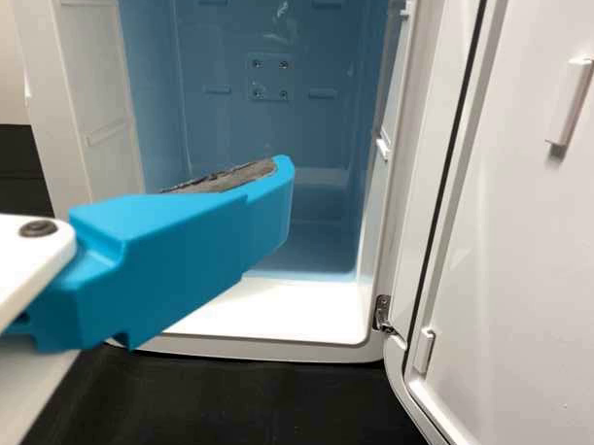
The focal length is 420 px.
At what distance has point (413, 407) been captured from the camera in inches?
11.75

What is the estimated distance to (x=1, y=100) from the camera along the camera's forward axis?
30.58 inches

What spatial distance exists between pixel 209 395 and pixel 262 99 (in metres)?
0.285

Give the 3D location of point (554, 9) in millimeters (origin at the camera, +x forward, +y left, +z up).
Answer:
(182, -109, 91)

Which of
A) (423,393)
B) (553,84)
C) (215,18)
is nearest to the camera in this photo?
(553,84)

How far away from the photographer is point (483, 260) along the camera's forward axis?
0.232m

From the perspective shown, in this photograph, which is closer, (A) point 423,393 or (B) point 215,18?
(A) point 423,393

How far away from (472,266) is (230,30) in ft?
1.026

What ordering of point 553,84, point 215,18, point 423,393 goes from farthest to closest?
point 215,18
point 423,393
point 553,84

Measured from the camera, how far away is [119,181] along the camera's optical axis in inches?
13.32

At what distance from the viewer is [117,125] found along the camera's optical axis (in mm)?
327

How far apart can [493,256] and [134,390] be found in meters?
0.283

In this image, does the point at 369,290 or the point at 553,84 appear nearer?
the point at 553,84

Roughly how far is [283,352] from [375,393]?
81 mm

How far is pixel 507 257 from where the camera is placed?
0.216 meters

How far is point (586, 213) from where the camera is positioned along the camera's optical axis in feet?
0.581

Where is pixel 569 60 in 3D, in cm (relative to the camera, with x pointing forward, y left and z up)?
(17.9, -11.3, 6.7)

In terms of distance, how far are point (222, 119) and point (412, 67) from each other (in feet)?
0.786

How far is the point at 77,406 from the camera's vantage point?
12.67 inches

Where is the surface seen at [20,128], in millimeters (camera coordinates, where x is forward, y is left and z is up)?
(814, 526, 179)

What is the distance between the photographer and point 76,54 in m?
0.272

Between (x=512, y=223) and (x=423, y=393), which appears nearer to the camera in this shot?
(x=512, y=223)

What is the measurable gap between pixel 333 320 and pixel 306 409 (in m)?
0.077
